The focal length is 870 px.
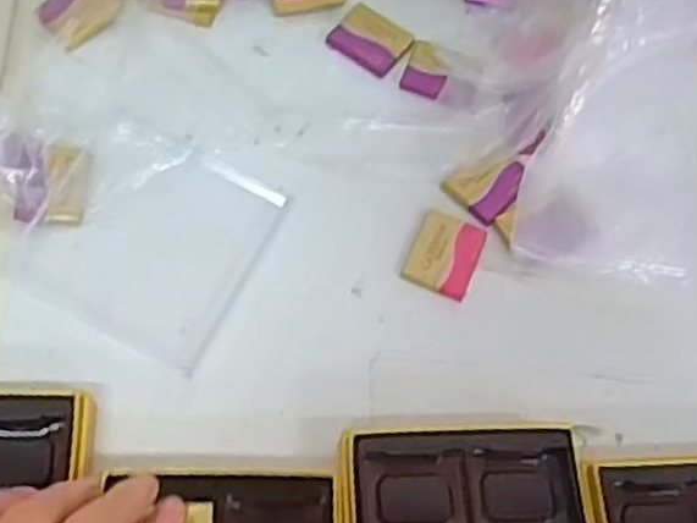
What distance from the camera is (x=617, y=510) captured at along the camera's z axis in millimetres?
367

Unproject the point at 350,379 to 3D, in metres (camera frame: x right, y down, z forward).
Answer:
(0.001, 0.054, 0.401)

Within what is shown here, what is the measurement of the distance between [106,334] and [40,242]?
0.058 metres

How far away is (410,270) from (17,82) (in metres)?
0.225

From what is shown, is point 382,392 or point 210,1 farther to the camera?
point 210,1

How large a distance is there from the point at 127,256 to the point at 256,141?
0.090 metres

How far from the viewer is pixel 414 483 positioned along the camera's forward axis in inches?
14.31

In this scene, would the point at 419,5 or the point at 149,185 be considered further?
the point at 419,5

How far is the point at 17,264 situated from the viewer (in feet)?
1.334

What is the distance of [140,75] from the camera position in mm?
454

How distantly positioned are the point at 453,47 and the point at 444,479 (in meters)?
0.234

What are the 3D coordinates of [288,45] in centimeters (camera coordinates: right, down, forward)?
(-3.3, -11.8, 47.1)

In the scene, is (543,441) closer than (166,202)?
Yes

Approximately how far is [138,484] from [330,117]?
8.33 inches

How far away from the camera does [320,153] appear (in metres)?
0.441

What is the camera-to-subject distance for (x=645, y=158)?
1.469ft

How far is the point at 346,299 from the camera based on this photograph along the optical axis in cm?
41.6

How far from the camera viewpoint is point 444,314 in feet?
1.370

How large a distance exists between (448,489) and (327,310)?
0.329ft

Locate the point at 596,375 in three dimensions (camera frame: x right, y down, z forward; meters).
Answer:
(0.114, 0.052, 0.408)

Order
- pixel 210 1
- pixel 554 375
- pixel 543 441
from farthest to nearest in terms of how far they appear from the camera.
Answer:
pixel 210 1, pixel 554 375, pixel 543 441

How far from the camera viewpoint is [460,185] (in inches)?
17.28

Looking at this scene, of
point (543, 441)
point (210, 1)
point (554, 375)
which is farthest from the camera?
point (210, 1)
